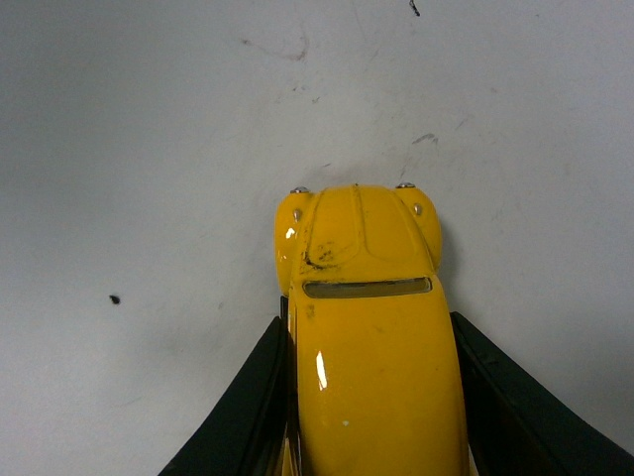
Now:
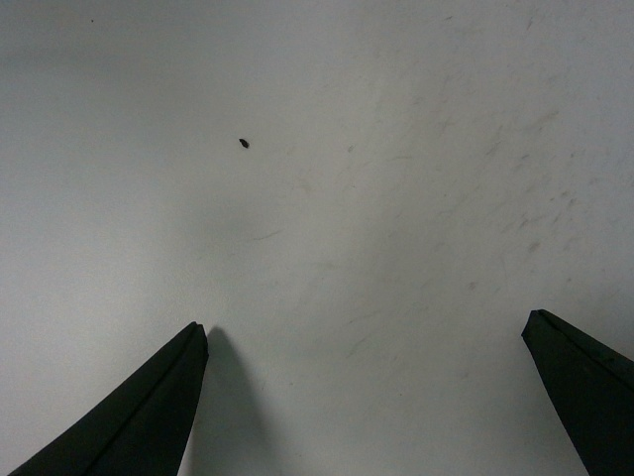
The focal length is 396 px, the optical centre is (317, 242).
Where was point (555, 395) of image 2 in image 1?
on the gripper
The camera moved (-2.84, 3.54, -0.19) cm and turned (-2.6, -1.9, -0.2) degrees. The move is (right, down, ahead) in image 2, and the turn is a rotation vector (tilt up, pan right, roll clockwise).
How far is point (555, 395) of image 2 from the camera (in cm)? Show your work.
Same point in image 1: it moves with the camera, so can't triangulate
Estimated depth ≈ 8.8 cm
